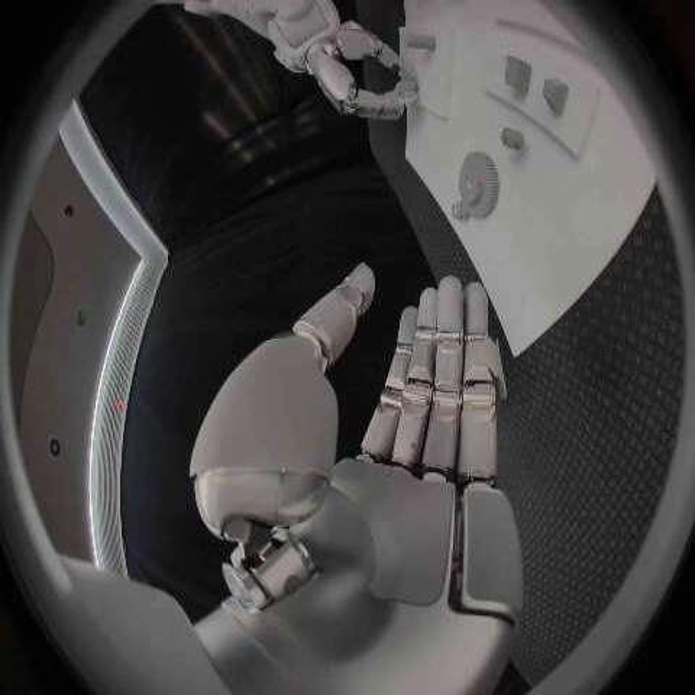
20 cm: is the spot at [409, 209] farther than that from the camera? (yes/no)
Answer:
yes
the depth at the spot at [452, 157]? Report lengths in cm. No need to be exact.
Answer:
19 cm
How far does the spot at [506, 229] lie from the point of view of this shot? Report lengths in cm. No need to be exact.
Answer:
15 cm
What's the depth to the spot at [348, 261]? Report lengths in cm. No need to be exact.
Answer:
90 cm
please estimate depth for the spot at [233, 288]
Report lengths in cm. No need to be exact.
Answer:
99 cm
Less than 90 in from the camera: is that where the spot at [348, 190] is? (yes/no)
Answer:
yes
